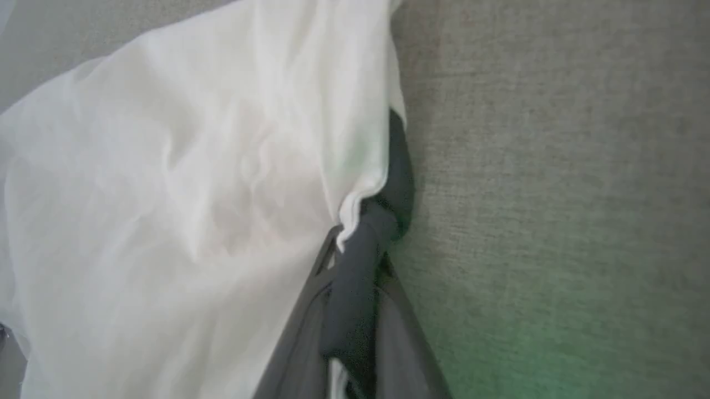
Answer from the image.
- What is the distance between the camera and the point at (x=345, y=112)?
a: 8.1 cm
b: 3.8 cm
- a
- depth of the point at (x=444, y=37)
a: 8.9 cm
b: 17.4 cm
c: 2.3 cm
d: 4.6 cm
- a
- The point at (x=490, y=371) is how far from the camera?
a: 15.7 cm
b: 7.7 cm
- b
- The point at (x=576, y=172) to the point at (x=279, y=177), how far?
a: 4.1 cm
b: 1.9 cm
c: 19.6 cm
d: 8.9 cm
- d
